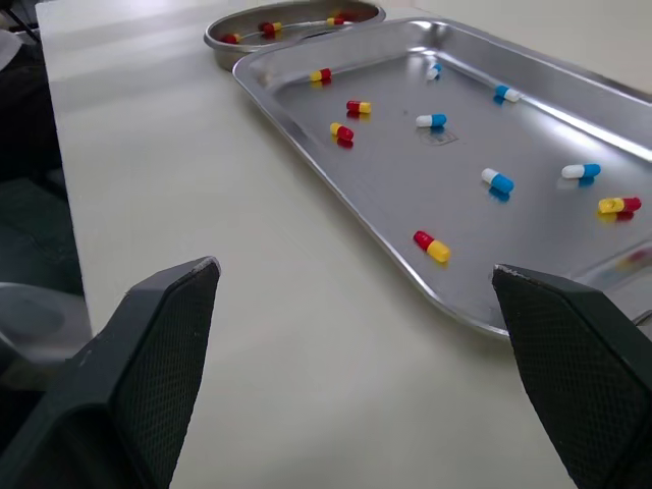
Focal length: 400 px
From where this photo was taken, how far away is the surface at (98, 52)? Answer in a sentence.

The estimated depth of the surface at (98, 52) from the camera is 17 inches.

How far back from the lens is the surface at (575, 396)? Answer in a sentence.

Looking through the camera, the surface at (575, 396) is about 3 inches away.

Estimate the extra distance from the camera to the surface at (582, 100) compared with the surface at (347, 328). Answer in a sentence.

Along the depth axis, the surface at (582, 100) lies beyond the surface at (347, 328) by 4 inches.

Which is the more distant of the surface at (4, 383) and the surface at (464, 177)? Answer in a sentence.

Of the surface at (4, 383) and the surface at (464, 177), the one farther from the camera is the surface at (4, 383).

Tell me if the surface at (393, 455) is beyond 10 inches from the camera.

no

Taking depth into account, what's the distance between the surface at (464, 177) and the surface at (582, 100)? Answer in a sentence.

From the surface at (464, 177) to the surface at (582, 100) it is 4 inches.

